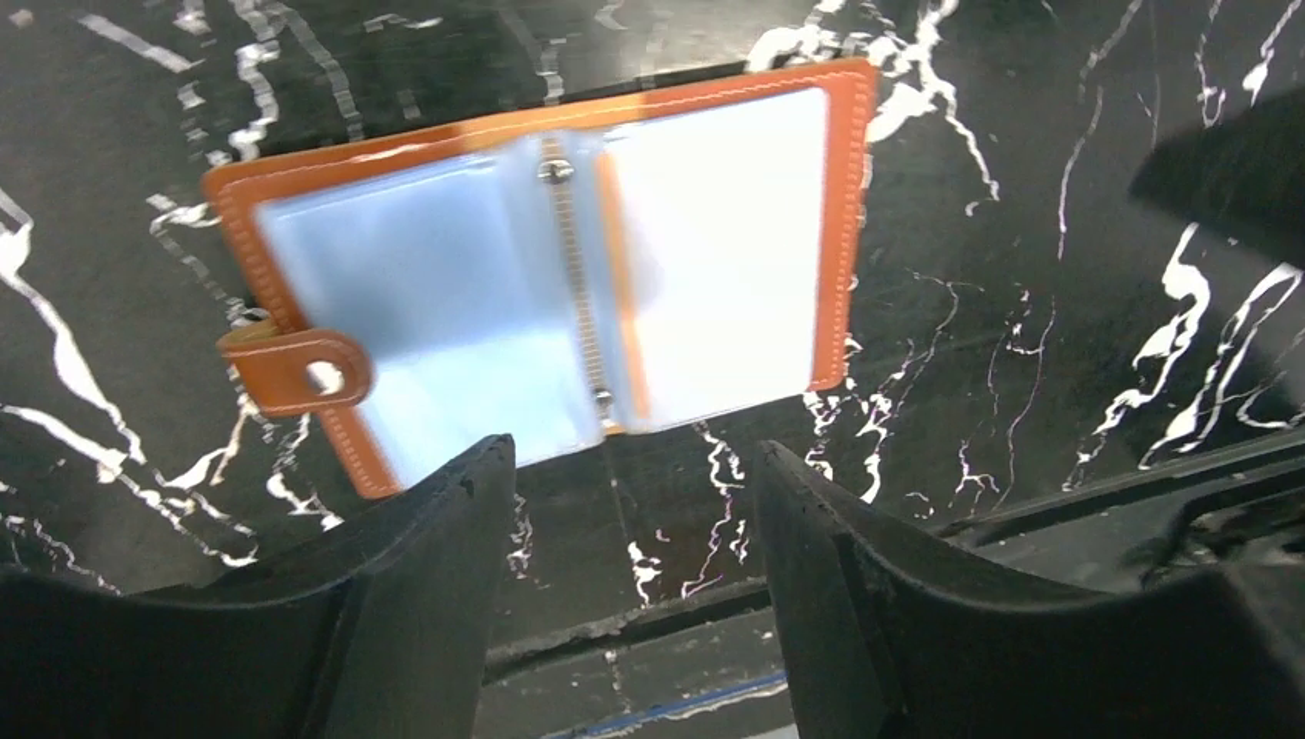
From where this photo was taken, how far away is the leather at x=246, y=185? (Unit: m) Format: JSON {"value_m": 0.146}
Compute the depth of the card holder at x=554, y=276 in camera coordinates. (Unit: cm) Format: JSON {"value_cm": 17.0}
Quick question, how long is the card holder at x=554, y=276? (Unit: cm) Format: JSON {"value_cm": 16.8}
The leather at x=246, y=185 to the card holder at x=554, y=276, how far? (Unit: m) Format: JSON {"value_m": 0.072}
